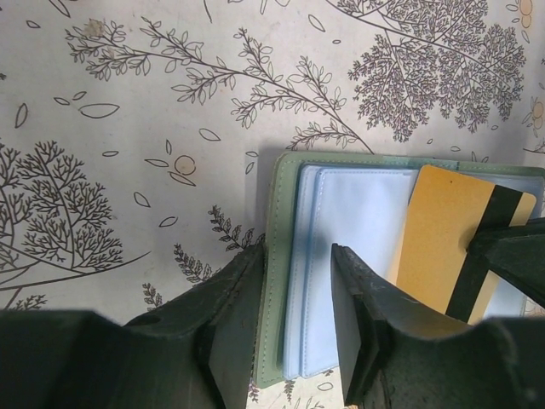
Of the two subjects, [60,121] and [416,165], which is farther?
[416,165]

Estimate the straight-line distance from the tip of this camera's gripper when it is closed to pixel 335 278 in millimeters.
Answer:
26

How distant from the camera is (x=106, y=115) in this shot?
12.3 centimetres

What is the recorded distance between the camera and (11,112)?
0.114 m

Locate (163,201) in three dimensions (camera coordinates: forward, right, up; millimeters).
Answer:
(135, -39, 1)

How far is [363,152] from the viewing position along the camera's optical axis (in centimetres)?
16.5

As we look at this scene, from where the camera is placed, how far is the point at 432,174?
0.166 meters

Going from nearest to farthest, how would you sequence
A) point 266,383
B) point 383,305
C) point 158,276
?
point 383,305 → point 158,276 → point 266,383

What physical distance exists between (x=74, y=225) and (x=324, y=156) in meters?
0.096

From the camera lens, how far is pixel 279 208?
0.146 m

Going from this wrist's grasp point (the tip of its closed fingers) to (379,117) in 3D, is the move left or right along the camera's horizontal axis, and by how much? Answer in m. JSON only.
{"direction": "right", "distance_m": 0.039}

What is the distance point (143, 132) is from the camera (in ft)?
0.422

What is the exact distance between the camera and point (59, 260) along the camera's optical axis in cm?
12.6

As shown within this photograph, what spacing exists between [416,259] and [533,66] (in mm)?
137

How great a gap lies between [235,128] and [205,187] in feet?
0.082

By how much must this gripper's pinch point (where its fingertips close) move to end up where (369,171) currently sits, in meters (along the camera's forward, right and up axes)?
(0.007, 0.031, 0.035)

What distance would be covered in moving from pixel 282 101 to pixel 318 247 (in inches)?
2.39

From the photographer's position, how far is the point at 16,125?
115mm

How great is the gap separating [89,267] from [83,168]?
1.33 inches

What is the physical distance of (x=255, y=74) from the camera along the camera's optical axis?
0.140 metres

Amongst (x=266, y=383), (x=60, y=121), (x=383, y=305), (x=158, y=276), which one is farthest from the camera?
(x=266, y=383)

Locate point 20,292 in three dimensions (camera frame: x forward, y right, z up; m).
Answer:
(0.123, -0.080, -0.028)

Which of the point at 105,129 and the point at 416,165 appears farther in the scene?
the point at 416,165

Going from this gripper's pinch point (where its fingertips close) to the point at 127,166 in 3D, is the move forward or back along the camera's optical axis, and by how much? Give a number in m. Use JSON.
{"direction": "back", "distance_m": 0.020}

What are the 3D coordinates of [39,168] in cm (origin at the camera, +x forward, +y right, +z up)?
(11.9, -7.2, 1.1)

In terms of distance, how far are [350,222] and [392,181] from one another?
0.092ft
